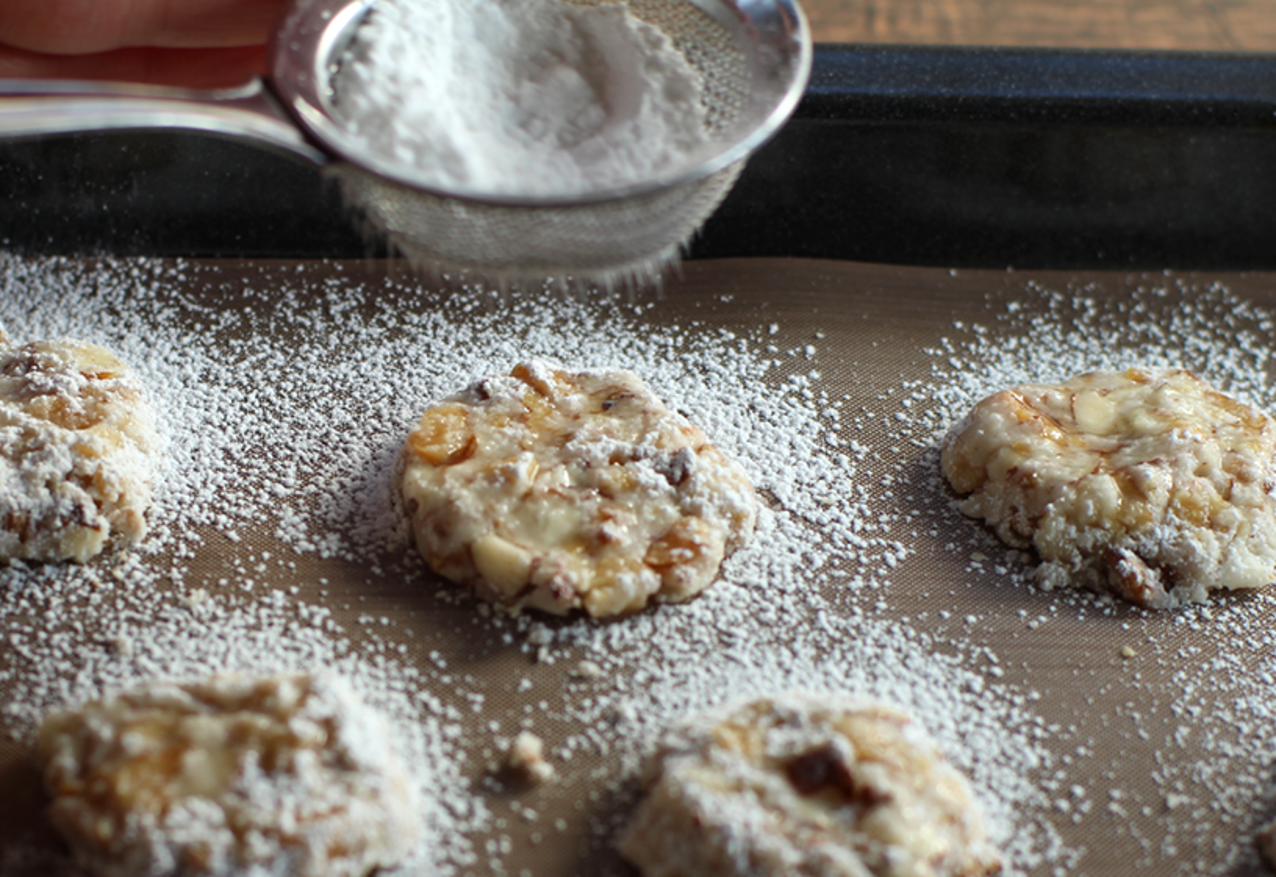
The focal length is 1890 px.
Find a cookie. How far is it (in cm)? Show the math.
Position in the image: (571, 494)
Edge pixels: (405, 466), (752, 522)
Span in pixels = sqrt((752 - 405)**2 + (522 - 466)**2) = 351 px
Actual span ~ 5.6 cm
Distance = focal length * actual span / span in pixels = 1890 * 5.6 / 351 = 30.2 cm
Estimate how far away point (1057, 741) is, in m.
0.285
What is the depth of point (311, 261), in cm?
35.9
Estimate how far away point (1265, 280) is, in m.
0.385
